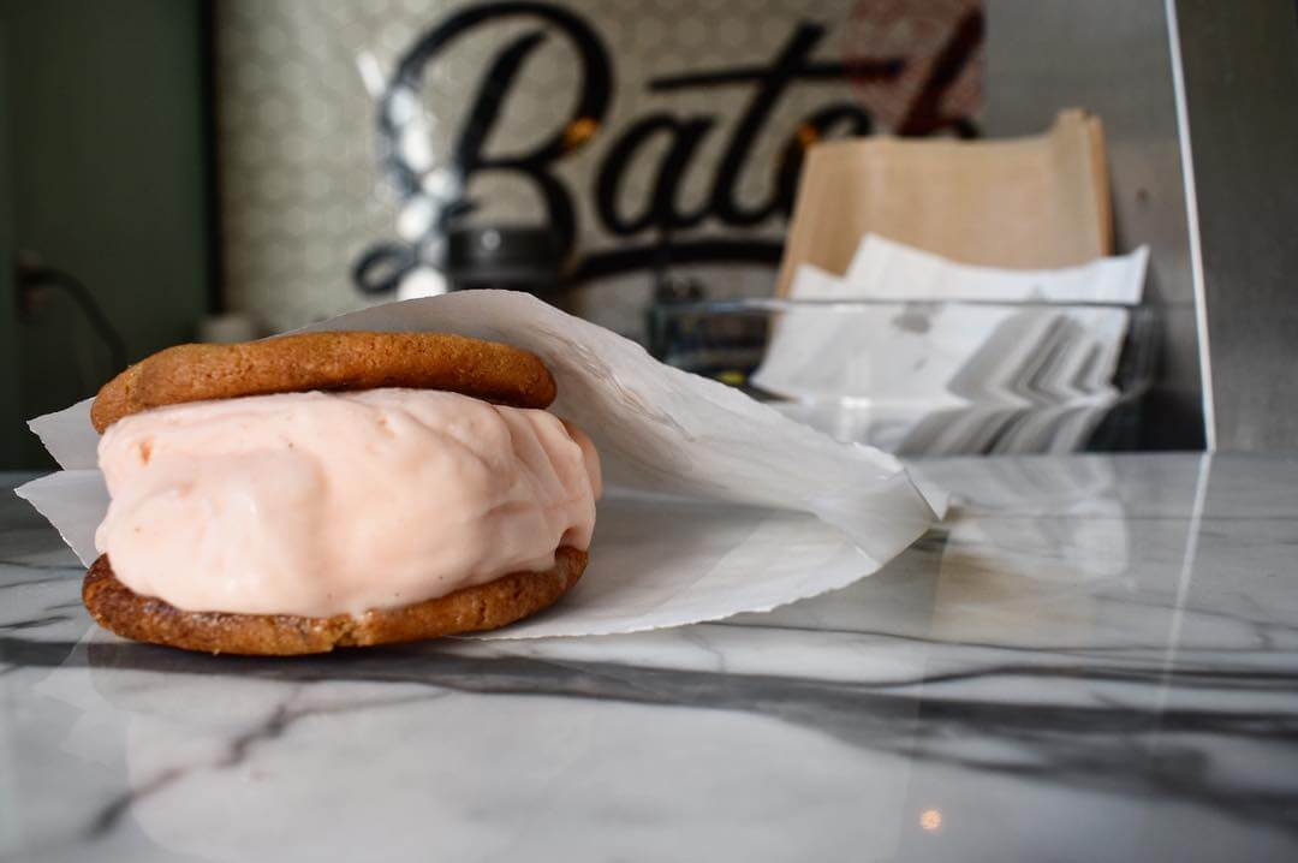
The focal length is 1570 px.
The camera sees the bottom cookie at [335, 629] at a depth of 25.6 cm.
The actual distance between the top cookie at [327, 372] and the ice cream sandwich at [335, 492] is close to 2.2 cm.
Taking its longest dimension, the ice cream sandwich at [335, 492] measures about 8.2 cm.
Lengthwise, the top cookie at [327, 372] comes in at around 7.6 cm.
